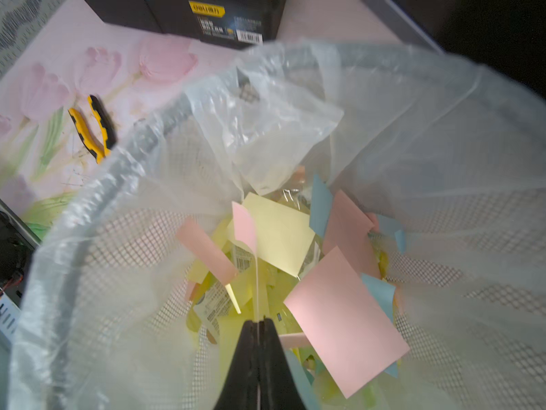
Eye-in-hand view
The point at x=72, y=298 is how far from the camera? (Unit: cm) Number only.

9.1

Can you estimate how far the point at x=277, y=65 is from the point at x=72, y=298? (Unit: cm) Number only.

12.7

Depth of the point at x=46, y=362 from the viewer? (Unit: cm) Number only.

8.3

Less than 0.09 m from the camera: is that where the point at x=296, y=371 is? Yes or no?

no

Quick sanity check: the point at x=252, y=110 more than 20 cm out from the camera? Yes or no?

no

